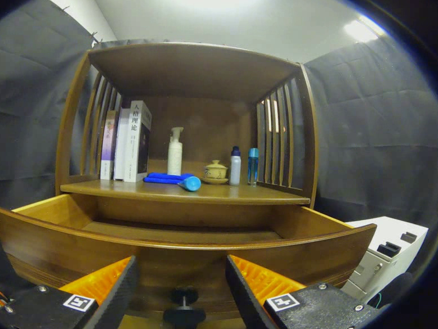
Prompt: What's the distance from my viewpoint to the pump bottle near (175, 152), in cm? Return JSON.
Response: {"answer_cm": 54.3}

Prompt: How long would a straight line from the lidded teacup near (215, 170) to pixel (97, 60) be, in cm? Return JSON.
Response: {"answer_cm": 50.3}

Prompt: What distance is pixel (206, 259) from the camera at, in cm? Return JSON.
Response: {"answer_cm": 13.7}

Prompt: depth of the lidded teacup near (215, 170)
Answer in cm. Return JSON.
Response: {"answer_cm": 55.1}

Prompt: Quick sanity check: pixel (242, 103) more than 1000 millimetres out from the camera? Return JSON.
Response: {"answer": false}

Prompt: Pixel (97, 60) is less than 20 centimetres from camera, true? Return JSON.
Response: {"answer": false}

